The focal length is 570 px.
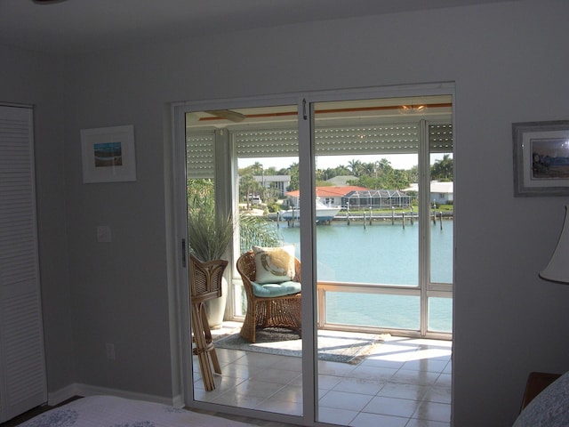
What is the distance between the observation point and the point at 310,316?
353 centimetres

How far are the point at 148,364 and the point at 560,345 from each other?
8.53ft

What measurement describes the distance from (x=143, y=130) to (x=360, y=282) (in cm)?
176

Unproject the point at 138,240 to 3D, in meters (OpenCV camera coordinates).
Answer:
(-1.00, 0.19, 3.92)

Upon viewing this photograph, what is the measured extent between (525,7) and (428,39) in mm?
501

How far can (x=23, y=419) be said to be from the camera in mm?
3766

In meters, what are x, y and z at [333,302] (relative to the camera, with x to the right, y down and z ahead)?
(0.31, 0.55, 3.55)

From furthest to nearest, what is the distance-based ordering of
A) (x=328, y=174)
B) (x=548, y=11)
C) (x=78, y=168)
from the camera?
1. (x=78, y=168)
2. (x=328, y=174)
3. (x=548, y=11)

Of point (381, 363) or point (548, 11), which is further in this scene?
point (381, 363)

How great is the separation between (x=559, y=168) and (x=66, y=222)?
3250 millimetres

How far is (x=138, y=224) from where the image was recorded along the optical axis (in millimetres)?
3916

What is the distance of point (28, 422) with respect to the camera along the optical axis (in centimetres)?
212

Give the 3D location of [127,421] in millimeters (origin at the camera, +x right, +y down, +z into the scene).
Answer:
(-565, 748, 2061)

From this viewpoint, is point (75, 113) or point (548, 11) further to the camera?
point (75, 113)

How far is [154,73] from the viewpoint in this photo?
12.4ft

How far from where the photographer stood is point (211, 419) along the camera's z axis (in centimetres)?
211

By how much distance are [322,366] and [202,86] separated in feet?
6.34

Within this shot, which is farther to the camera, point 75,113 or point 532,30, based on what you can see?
point 75,113

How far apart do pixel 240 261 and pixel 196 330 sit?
0.60m

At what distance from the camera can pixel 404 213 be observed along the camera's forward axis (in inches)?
132

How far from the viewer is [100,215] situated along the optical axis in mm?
4047

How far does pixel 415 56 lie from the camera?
3.16 metres

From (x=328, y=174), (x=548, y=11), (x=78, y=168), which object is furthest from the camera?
(x=78, y=168)
